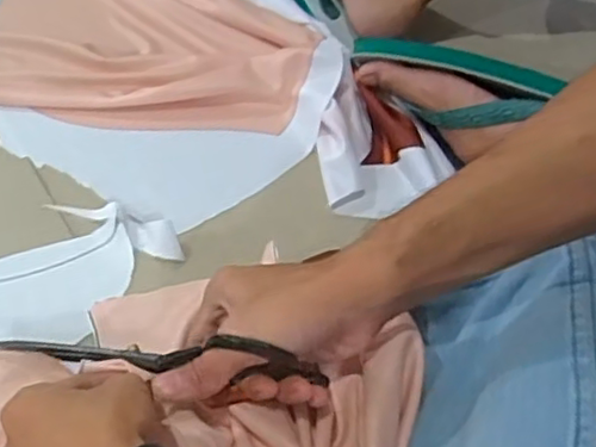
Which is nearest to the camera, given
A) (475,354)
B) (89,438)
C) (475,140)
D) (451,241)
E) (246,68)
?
(89,438)

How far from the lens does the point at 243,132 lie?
2.117 feet

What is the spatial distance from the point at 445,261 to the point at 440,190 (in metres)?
0.04

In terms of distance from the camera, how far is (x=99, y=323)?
52.0 cm

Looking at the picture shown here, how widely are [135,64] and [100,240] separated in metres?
0.20

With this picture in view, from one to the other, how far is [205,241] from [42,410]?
0.22 meters

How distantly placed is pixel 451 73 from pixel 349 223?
146 mm

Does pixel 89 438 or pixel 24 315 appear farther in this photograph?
pixel 24 315

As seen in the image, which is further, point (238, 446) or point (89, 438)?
point (238, 446)

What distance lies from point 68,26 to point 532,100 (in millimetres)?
442

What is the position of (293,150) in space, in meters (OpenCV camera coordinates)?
(-0.005, -0.063, 0.631)

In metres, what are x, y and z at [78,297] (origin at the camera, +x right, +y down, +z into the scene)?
(-0.161, 0.053, 0.533)

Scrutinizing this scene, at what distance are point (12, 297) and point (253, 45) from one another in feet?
1.04

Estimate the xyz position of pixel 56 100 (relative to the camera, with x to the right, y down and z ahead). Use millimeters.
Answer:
(-222, -113, 652)

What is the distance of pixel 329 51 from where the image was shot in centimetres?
65.6

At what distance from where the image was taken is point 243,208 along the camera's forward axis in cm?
59.4

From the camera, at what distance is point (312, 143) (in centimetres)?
63.2

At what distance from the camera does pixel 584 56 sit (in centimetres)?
72.8

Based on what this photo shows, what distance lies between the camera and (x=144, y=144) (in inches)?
24.96

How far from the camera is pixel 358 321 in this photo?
1.457 feet

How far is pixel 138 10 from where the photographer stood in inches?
28.99

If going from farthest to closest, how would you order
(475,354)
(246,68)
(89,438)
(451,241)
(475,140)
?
1. (246,68)
2. (475,140)
3. (475,354)
4. (451,241)
5. (89,438)
